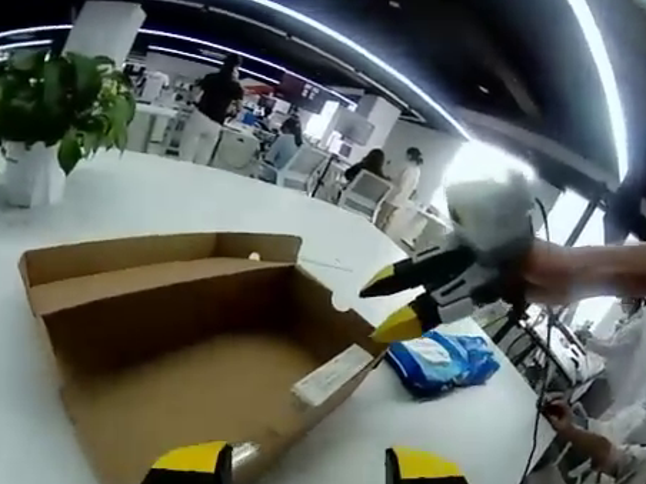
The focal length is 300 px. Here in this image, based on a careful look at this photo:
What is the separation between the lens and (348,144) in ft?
12.268

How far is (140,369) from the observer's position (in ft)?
0.727

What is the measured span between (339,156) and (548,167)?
10.412 ft

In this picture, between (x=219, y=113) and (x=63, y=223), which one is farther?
(x=219, y=113)

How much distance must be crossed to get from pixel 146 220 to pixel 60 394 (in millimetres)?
381

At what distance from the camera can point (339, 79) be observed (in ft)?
18.382

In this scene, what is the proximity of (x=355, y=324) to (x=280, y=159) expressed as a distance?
101.21 inches

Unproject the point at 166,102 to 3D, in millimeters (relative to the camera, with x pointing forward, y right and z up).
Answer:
(4269, -2555, 2551)

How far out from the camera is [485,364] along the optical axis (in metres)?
0.480

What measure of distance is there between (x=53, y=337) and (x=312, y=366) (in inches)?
11.01

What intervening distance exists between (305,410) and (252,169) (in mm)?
2930

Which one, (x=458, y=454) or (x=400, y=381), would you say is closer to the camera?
(x=458, y=454)

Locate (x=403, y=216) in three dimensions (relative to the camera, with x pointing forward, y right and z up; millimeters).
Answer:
(3973, 1081, 372)

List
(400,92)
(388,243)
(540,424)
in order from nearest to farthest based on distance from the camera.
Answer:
(540,424) < (388,243) < (400,92)

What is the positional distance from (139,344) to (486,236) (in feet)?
1.035

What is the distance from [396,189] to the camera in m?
3.452

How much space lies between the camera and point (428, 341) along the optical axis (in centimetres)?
46.3

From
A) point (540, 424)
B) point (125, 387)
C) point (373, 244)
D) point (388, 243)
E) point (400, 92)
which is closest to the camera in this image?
point (125, 387)

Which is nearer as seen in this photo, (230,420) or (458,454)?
(230,420)

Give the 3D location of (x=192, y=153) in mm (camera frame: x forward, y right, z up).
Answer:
(2490, -1155, 858)

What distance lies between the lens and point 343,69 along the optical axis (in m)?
4.924

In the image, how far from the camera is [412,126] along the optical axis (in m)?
5.442

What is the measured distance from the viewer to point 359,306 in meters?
0.548
